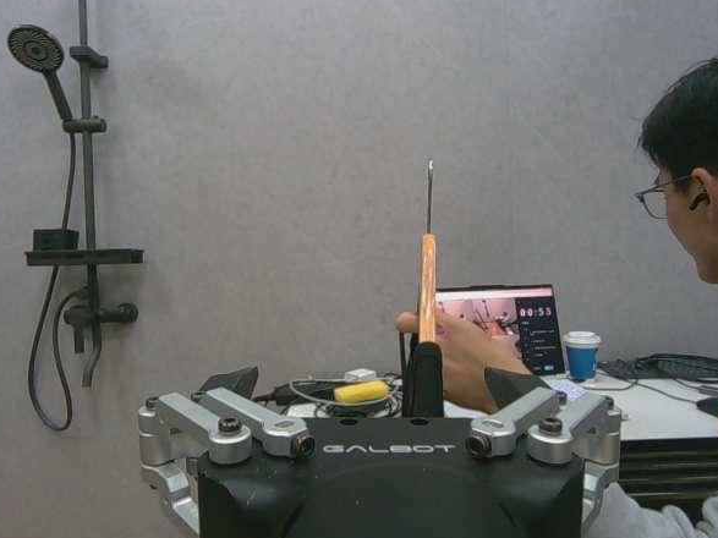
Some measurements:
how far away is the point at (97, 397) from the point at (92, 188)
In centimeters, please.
about 59.8 cm
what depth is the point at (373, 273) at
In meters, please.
about 1.374 m
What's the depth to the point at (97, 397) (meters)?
about 1.367 m
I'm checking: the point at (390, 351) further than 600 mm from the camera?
yes
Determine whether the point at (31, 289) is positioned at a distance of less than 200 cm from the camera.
yes
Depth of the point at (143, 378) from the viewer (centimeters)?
about 136.9 cm
